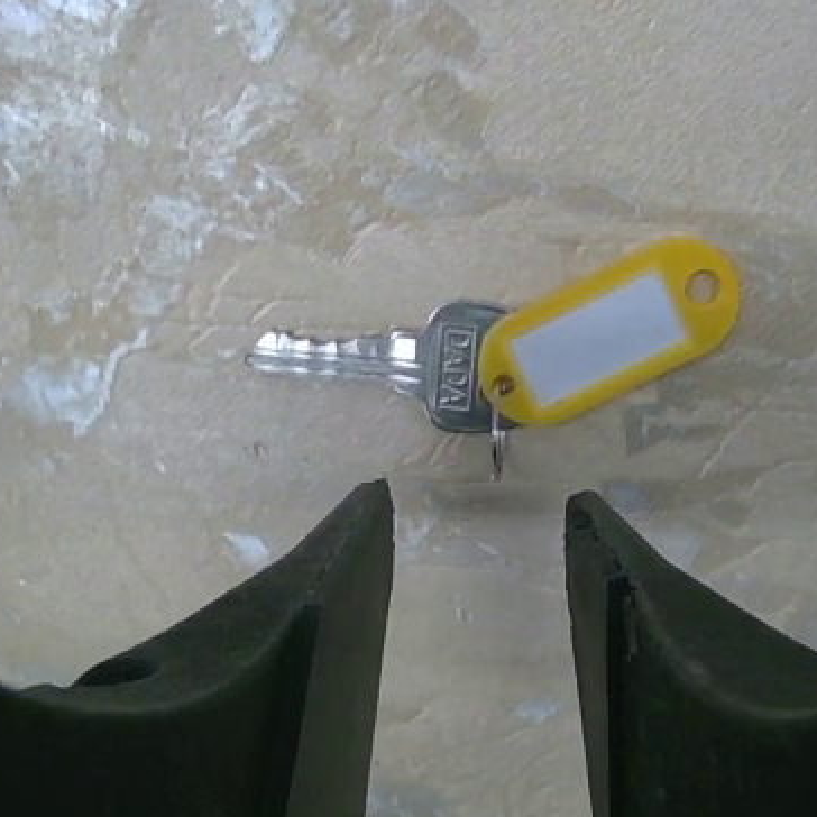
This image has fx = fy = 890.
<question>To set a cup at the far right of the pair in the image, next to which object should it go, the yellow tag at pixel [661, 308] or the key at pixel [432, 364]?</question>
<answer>the yellow tag</answer>
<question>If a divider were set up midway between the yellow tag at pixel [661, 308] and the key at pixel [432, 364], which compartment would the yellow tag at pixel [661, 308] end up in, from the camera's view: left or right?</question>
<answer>right</answer>
